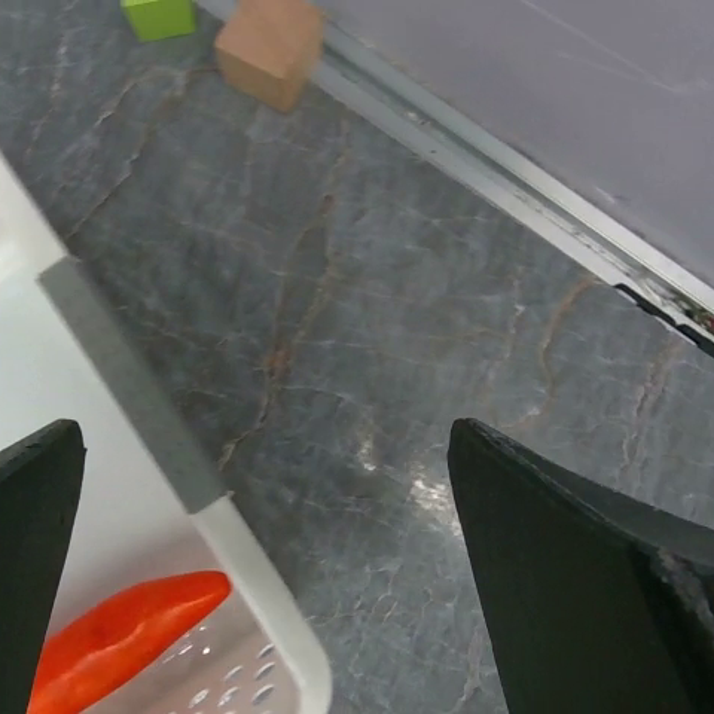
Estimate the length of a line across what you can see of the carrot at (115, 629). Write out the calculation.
Real size ~ 2.7 cm
Endpoints: (98, 604), (144, 668)
Apparent size = sqrt((144 - 98)**2 + (668 - 604)**2) = 79 px
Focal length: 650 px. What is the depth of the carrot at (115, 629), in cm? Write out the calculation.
Depth = focal length * real size / apparent size = 650 * 2.7 / 79 = 22.2 cm
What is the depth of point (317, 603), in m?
0.249
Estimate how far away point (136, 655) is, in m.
0.217
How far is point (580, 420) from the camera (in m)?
0.248
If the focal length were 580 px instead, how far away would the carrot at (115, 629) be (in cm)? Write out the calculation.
Depth = focal length * real size / apparent size = 580 * 2.7 / 79 = 19.8 cm
